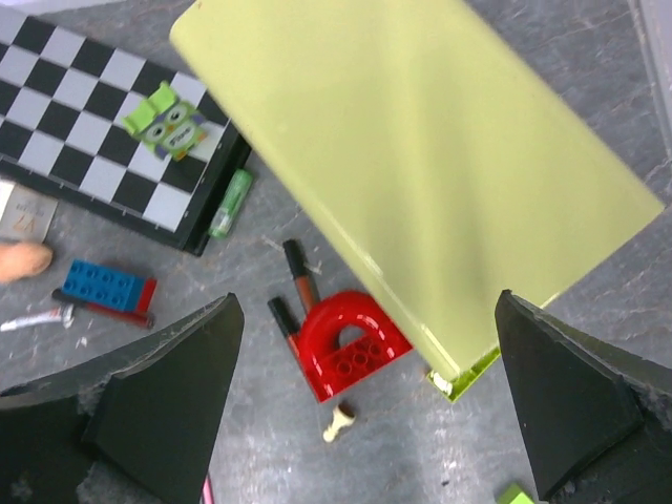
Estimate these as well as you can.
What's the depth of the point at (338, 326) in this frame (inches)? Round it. About 16 inches.
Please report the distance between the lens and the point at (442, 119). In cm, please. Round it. About 25 centimeters.
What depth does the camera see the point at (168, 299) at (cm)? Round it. About 46 centimeters.
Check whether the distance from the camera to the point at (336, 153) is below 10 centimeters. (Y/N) N.
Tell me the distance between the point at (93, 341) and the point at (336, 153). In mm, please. About 340 millimeters.
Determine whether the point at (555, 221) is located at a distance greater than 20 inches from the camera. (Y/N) N.
